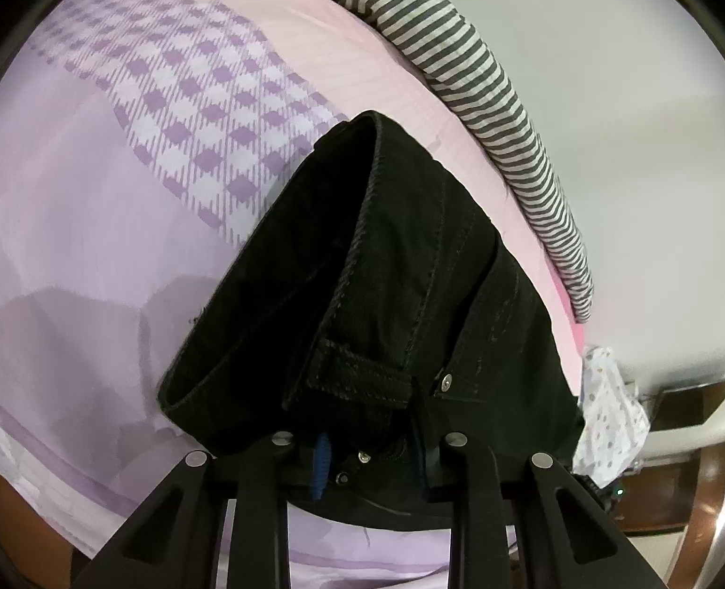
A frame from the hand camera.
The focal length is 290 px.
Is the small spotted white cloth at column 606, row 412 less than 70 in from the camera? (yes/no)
yes
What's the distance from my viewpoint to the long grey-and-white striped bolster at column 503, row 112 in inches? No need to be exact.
11 in
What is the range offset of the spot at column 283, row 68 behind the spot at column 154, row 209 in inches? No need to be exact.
2 in
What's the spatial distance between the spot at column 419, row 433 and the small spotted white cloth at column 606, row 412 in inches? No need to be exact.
49 in
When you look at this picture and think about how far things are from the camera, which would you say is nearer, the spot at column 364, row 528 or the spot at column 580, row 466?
the spot at column 364, row 528
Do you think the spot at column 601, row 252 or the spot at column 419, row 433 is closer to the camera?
the spot at column 419, row 433
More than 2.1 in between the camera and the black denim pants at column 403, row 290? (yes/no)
yes
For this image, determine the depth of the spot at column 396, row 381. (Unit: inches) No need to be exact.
4 in
